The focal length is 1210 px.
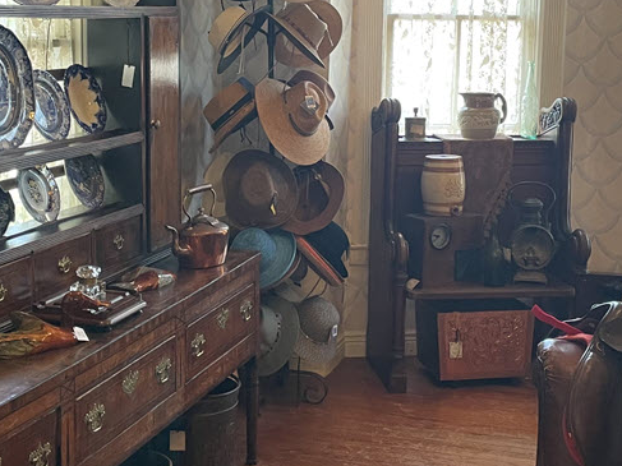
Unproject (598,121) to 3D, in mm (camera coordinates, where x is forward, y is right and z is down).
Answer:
(6257, 1476, -571)

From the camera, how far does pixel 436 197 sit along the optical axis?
575 cm

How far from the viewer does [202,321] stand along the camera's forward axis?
4121 millimetres

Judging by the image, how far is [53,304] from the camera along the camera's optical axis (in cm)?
342

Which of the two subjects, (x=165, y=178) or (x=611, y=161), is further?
(x=611, y=161)

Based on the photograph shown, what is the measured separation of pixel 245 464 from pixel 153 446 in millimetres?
466

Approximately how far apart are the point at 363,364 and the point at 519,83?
1660 mm

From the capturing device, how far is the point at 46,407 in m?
3.01

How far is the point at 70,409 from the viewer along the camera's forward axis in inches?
124

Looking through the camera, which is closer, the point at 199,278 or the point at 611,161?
the point at 199,278

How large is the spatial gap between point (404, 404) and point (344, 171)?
4.14 feet

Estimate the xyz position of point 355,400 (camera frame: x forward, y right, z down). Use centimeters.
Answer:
(559, 21, 77)

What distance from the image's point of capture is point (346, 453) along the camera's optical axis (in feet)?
16.0

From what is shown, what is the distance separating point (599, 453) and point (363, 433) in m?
2.12

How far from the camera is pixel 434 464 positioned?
4.80 meters

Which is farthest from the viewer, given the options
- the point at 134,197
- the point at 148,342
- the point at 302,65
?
the point at 302,65

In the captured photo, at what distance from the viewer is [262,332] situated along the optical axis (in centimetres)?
512

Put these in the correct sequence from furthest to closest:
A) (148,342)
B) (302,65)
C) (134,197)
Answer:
(302,65), (134,197), (148,342)

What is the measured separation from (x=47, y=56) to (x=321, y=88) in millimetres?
1545

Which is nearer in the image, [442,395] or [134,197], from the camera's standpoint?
[134,197]

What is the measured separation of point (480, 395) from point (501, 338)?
12.0 inches

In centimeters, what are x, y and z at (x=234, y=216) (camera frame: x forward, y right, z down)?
(527, -33, -7)

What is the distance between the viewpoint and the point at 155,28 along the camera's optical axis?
4218mm
